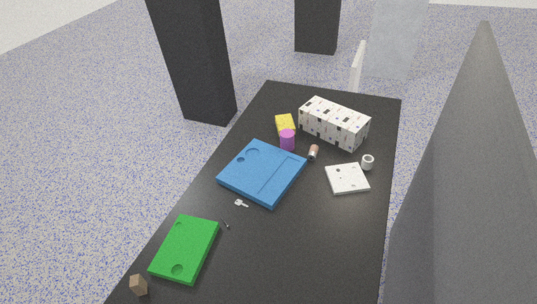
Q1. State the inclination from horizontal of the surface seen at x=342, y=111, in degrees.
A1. About 0 deg

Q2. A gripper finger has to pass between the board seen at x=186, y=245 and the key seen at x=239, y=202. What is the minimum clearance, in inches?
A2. About 3 inches

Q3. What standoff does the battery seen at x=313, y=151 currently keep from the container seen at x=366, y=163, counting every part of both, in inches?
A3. About 5 inches

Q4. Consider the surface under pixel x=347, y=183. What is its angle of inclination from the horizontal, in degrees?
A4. About 0 deg

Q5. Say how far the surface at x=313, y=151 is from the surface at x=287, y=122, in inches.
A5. About 6 inches

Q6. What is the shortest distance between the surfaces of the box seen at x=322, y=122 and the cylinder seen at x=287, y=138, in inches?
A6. About 3 inches

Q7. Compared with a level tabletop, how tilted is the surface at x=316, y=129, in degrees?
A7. About 90 deg

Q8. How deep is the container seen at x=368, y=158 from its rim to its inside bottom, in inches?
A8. About 1 inch

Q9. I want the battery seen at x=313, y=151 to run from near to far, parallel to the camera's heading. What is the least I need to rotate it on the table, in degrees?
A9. About 23 deg

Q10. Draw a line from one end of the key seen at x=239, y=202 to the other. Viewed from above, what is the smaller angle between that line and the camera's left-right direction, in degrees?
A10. About 31 deg

